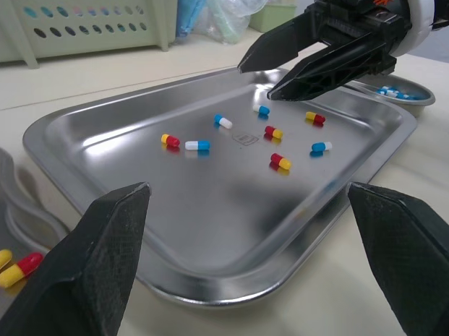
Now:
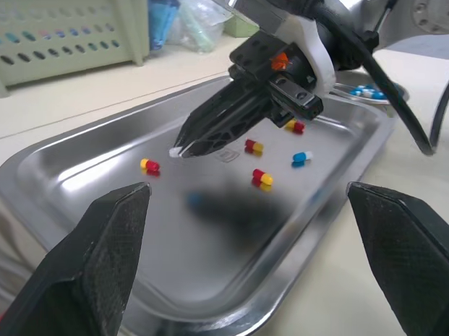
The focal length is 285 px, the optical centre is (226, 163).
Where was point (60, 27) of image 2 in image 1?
[92, 6]
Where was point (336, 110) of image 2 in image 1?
[359, 106]
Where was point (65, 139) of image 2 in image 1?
[92, 107]
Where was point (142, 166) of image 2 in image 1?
[163, 141]
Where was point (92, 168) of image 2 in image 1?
[115, 139]
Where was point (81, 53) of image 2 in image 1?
[109, 33]
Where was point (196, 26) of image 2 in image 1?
[223, 16]
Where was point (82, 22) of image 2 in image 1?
[113, 2]
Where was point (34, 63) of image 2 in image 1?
[64, 38]
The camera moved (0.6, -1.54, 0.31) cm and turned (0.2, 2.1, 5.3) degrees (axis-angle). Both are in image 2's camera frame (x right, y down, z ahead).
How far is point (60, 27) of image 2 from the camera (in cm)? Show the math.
Match in image 1: (92, 6)
Lens distortion: small
Without the rotation = (92, 6) rotated by (-0.2, -2.1, -5.3) degrees = (65, 18)
Shift in y = 18 − 27 = -9 px, too small to triangulate
Estimated depth ≈ 39.4 cm
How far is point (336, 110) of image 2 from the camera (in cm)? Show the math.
Match in image 1: (359, 106)
Lens distortion: small
Without the rotation = (359, 106) rotated by (-0.2, -2.1, -5.3) degrees = (341, 97)
Shift in y = 97 − 110 = -13 px
Pixels from centre = 97 − 163 = -66 px
Depth = (focal length × move down − pixels from centre × move ahead) / shift = (285 × (-1.54) − (-66) × 0.31) / (-13) = (-438.9 − (-20.46)) / (-13) = -418.44 / (-13) = 32.2 cm
